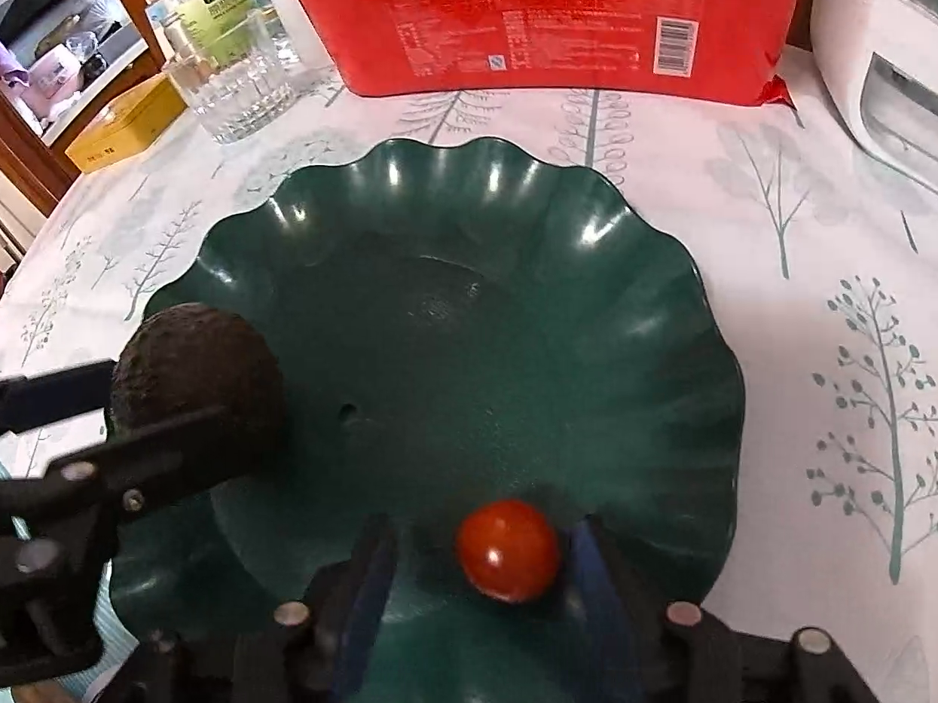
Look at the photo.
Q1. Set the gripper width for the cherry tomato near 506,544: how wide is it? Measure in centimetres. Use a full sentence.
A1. The width of the cherry tomato near 506,544 is 2.6 cm.

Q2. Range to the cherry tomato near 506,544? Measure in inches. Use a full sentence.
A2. Measured from the camera, the cherry tomato near 506,544 is 4.4 in away.

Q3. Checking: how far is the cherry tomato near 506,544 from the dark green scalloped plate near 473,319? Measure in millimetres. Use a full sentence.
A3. Measured point to point, the cherry tomato near 506,544 and the dark green scalloped plate near 473,319 are 83 mm apart.

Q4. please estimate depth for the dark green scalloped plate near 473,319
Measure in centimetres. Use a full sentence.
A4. In this image, the depth of the dark green scalloped plate near 473,319 is roughly 16.1 cm.

